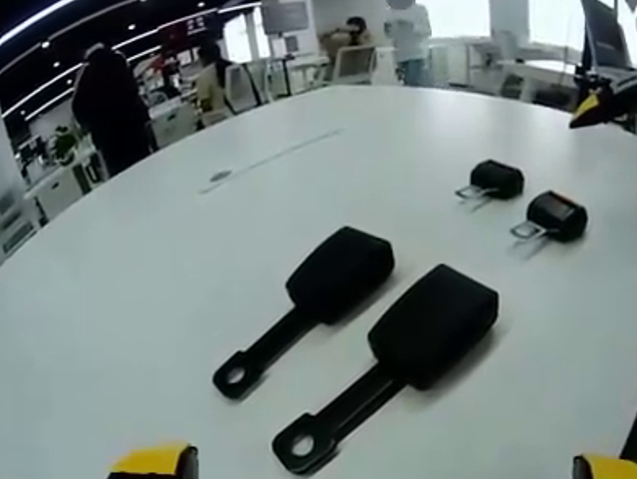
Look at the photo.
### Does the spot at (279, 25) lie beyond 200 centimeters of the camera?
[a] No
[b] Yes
b

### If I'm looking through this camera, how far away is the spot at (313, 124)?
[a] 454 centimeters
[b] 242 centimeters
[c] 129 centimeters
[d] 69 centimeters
d

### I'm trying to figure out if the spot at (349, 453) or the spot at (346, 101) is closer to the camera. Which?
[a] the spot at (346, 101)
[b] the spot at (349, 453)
b

